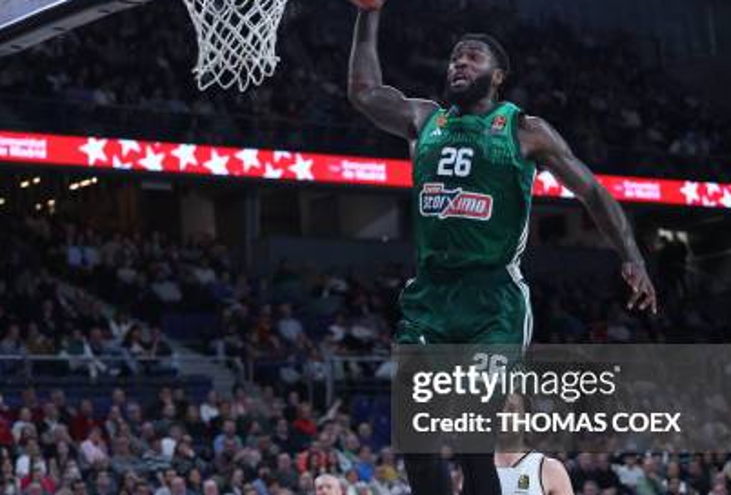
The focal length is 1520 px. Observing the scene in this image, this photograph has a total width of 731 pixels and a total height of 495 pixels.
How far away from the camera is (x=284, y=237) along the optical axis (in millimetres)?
28249

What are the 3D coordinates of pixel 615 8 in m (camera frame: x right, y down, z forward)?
(6.36, -6.09, 39.31)

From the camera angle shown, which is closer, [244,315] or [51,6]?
[51,6]

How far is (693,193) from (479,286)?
23.4 m

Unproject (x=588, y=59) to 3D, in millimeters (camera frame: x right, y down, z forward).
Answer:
(4749, -4017, 32875)

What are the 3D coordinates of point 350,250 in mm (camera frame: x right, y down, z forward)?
(-296, 52, 29102)

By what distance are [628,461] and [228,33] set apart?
13.1 meters

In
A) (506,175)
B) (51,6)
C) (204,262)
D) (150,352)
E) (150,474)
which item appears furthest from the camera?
(204,262)

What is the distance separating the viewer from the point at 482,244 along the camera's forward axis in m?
5.58

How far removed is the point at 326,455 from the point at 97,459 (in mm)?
2869

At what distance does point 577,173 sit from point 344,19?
24289 mm

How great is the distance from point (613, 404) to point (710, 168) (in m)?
7.24

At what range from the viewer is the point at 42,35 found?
8.68 metres

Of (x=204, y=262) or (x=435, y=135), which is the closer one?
(x=435, y=135)

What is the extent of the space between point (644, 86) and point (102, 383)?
17.0 metres

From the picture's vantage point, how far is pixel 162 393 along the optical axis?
1890 cm

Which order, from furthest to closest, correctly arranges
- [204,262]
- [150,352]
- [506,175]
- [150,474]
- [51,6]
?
[204,262] > [150,352] > [150,474] > [51,6] > [506,175]

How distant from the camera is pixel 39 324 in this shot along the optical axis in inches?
811

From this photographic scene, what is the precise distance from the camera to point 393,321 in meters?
25.3

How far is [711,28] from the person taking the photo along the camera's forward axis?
40.0 meters

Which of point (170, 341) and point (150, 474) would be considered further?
point (170, 341)

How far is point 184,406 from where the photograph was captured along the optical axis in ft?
62.6

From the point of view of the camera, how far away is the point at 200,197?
28.7 metres
